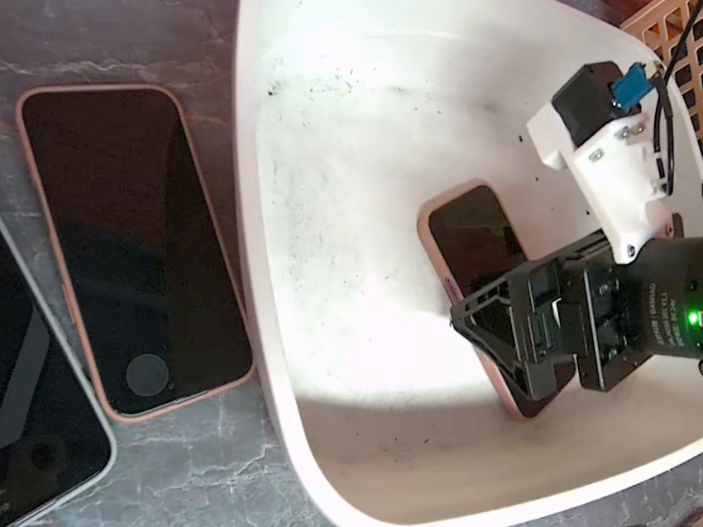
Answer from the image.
longest side of the phone at (111, 157) - 150 mm
the phone at (111, 157) depth from viewpoint - 267 mm
